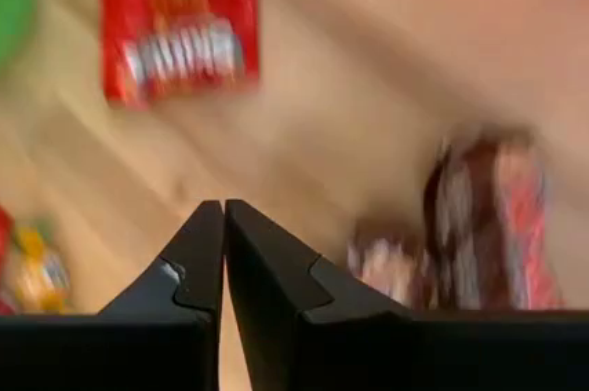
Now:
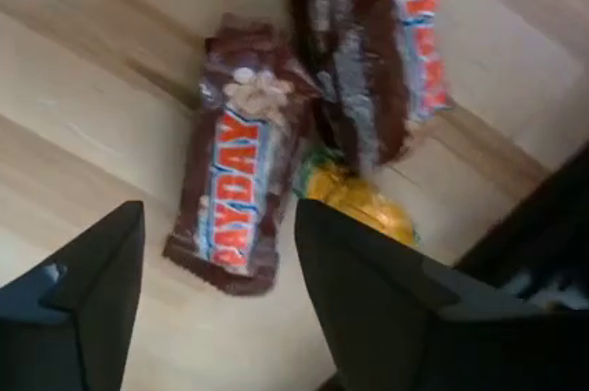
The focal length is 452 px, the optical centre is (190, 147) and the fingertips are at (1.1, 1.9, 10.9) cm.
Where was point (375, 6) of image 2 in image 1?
[488, 226]
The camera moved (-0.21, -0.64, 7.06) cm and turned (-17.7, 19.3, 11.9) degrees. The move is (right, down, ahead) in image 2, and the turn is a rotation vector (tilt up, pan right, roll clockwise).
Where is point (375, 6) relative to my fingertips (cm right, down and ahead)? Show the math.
Match in image 1: (488, 226)
Lens distortion: small
Corrected for the turn = (488, 226) rotated by (17.7, -19.3, -11.9) degrees = (300, 43)
Disparity in x = 300 - 375 = -75 px
Pixels from centre = 300 - 190 = 110 px
Depth = (focal length * move right - pixels from centre * move ahead) / disparity = (452 * (-0.21) - 110 * 7.06) / (-75) = (-94.92 - 776.6) / (-75) = -871.52 / (-75) = 11.6 cm
Right of the camera = (x - centre x) * depth / focal length = (375 - 190) * 11.6 / 452 = 4.7 cm
Down from the camera = (y - centre y) * depth / focal length = (6 - 147) * 11.6 / 452 = -3.6 cm
From the fingertips = (right, down, depth) - fingertips = (4.7, -3.6, 11.6) - (1.1, 1.9, 10.9) = (3.6, -5.5, 0.7) cm
Between the fingers? no
